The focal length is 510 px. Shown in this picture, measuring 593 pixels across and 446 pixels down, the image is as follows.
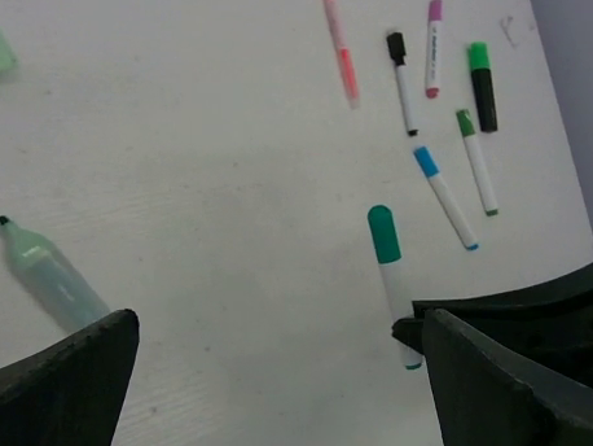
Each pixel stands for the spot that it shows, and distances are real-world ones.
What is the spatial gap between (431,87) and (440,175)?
0.315 ft

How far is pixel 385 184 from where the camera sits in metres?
0.469

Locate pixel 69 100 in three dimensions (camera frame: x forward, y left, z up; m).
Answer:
(0.317, 0.140, 0.076)

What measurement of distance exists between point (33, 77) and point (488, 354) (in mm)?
306

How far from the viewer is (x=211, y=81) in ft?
1.245

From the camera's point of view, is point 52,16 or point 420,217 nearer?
point 52,16

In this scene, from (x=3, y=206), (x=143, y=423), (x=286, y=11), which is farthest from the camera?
(x=286, y=11)

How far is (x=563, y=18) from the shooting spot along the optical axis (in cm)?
73.5

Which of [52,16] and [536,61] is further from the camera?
[536,61]

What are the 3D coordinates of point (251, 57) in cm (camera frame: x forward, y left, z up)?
(40.5, 3.5, 13.1)

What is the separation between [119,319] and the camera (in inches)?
5.21

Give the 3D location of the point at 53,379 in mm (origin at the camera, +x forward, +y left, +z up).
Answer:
(96, 46, -29)

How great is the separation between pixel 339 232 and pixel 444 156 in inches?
6.95

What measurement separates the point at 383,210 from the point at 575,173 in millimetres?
575

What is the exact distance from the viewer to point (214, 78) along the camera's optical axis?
381 millimetres

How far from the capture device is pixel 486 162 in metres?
0.575

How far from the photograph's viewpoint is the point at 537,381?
0.291 ft

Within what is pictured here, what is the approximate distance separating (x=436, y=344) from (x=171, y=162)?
0.852 feet

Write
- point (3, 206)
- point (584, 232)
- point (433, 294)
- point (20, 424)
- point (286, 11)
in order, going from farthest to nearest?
point (584, 232) → point (433, 294) → point (286, 11) → point (3, 206) → point (20, 424)

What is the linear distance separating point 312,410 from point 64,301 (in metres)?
0.197

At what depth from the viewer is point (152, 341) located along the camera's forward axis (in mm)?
320

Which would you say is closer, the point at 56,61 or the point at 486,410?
the point at 486,410

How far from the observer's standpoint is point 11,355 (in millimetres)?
275
